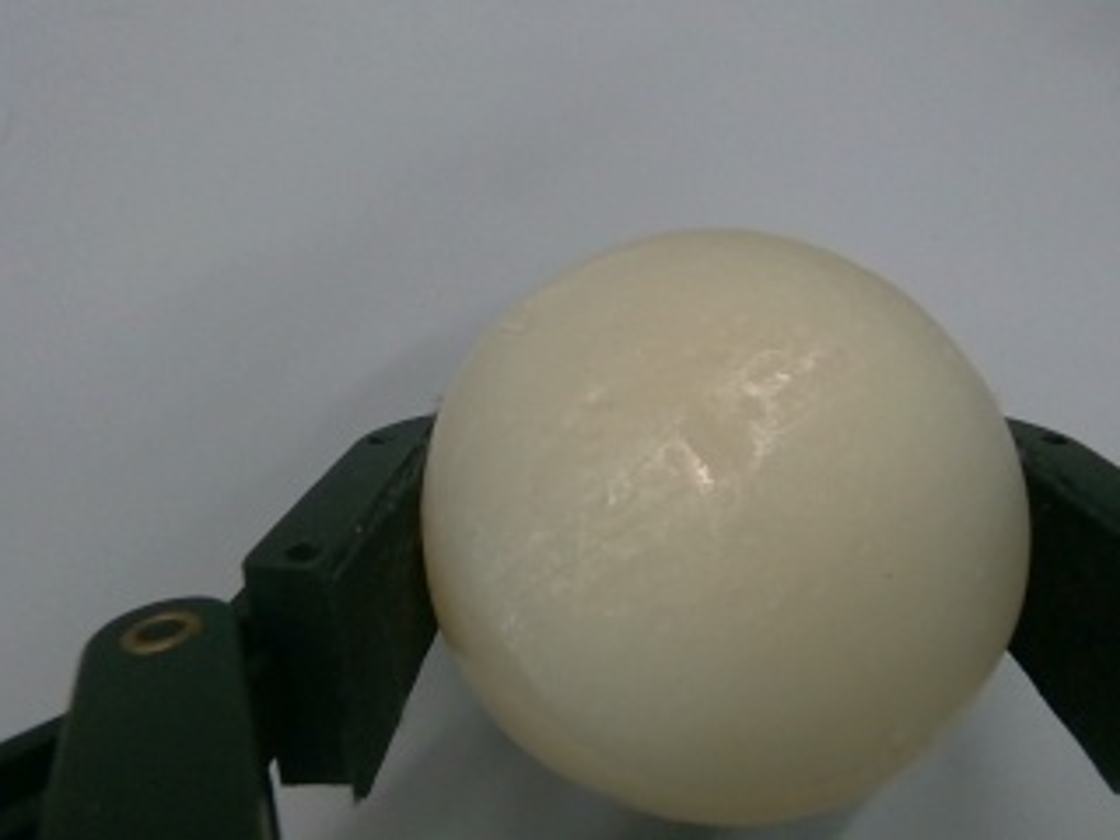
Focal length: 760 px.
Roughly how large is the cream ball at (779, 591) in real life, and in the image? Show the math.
Physical size ≈ 6.0 cm
Opposite edges: (519, 307), (922, 746)
Size in pixels = √((922 - 519)² + (746 - 307)²) = 596 px
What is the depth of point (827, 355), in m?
0.075
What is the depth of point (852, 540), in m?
0.069
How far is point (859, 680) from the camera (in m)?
0.068
